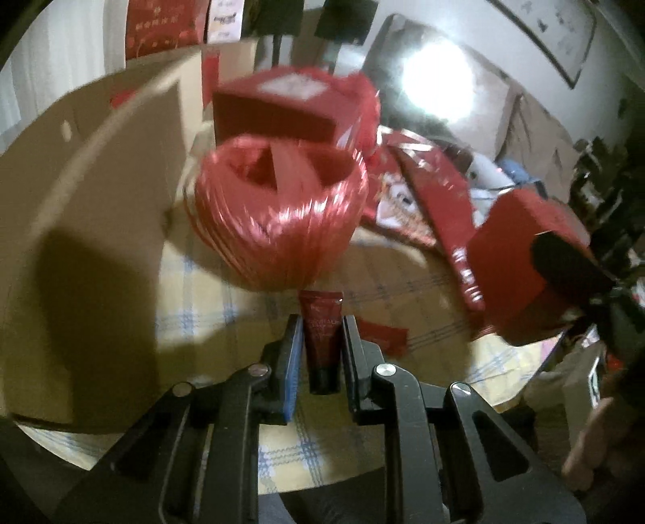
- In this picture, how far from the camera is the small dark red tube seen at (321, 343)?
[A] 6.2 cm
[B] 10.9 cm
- [B]
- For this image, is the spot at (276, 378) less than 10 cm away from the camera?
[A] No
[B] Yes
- [B]
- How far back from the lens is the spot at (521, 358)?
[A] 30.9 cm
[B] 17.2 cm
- [B]
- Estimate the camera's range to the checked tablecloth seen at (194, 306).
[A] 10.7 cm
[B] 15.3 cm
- [B]
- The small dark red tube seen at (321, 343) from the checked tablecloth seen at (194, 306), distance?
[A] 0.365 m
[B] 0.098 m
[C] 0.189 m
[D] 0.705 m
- [B]
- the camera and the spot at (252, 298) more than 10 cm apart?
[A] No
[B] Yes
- [B]
